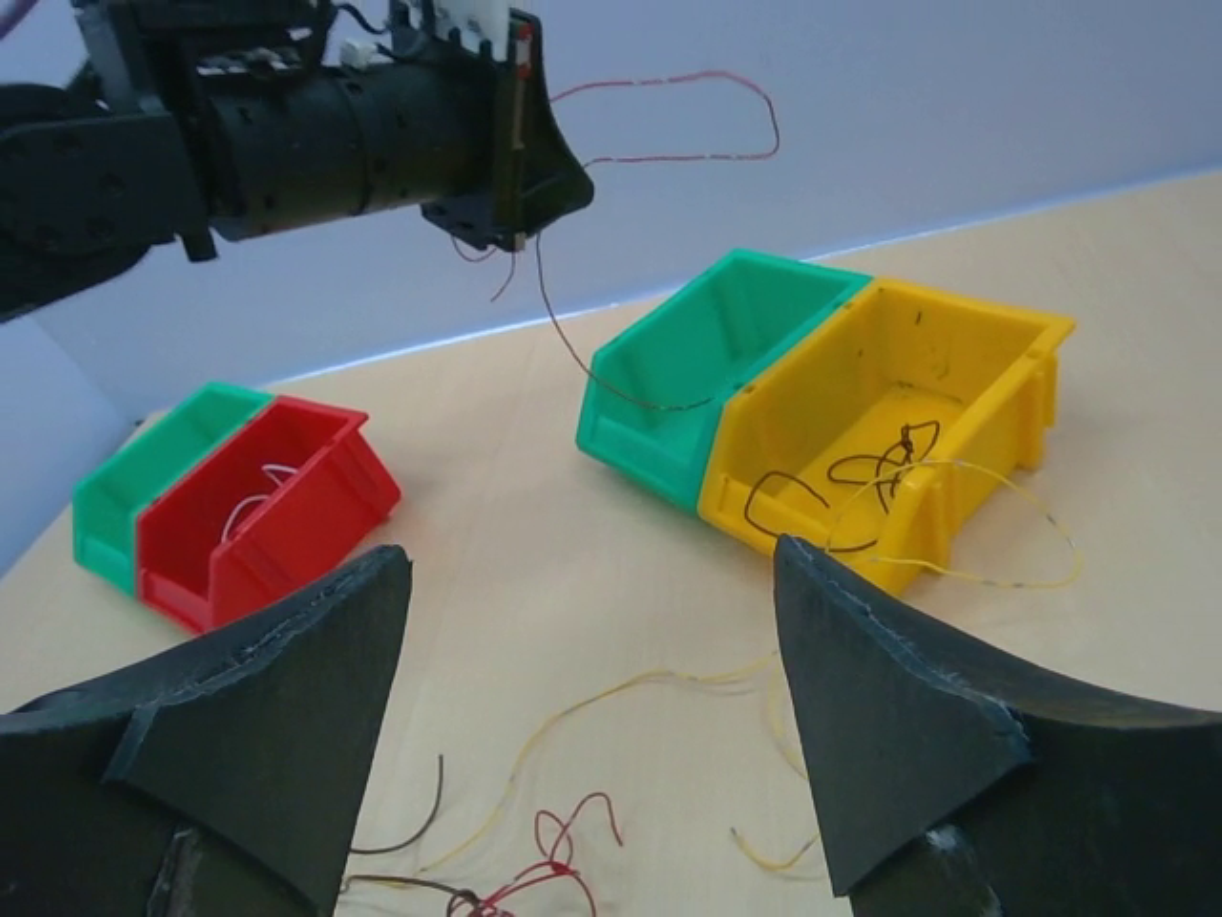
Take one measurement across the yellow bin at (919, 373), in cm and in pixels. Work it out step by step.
Real size ≈ 16.1 cm
Edge pixels: (747, 386), (1025, 469)
Size in the image = √((1025 − 747)² + (469 − 386)²) = 290 px
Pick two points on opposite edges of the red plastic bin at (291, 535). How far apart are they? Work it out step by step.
Real size ≈ 18.7 cm
Edge pixels: (155, 608), (360, 436)
Size in the image = √((360 − 155)² + (608 − 436)²) = 268 px
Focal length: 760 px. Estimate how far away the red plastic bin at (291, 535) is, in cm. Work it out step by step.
Distance from the camera = focal length × real size / size in the image = 760 × 18.7 / 268 = 53.0 cm
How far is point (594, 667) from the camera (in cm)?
41.0
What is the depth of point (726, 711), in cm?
36.6
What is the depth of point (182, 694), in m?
0.076
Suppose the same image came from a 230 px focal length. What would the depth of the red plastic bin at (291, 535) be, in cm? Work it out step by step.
Distance from the camera = focal length × real size / size in the image = 230 × 18.7 / 268 = 16.0 cm
